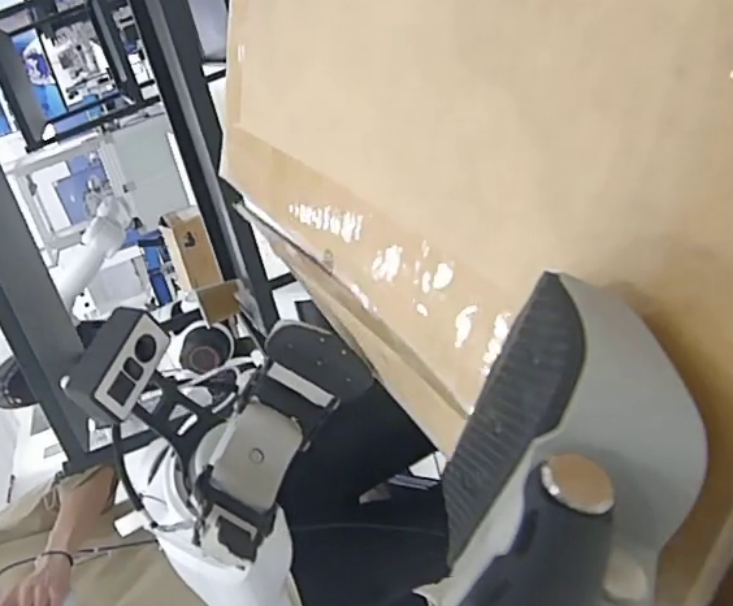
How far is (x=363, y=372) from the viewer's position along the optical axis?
1.130 ft

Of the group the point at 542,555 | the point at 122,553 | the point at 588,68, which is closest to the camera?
the point at 542,555

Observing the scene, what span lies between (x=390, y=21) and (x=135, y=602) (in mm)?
990

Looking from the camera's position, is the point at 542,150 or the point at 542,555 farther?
the point at 542,150

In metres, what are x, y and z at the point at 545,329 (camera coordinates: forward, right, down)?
(0.096, 0.024, 0.005)

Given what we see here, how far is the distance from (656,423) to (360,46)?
123 millimetres

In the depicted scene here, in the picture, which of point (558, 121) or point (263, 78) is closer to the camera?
point (558, 121)

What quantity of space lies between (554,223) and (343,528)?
936 mm

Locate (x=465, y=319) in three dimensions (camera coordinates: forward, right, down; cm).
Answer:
(14.5, 2.1, 0.5)

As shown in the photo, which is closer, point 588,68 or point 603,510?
point 603,510

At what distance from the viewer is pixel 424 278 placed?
6.19 inches

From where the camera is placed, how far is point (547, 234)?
11.6 cm

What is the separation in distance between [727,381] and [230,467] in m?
0.296

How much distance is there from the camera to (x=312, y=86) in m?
0.200

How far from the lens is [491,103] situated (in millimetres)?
124

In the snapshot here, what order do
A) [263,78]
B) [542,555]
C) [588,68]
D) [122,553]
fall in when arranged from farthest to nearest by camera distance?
[122,553]
[263,78]
[588,68]
[542,555]

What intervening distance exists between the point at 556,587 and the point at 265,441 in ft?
0.984

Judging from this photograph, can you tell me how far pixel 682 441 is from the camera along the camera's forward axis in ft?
0.284

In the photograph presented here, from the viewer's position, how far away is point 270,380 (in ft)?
1.177

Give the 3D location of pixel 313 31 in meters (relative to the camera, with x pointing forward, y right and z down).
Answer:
(0.196, -0.016, -0.084)

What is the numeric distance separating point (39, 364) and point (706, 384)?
0.795m

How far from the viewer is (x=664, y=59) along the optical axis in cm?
9.1

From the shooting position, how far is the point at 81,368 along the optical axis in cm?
34.5
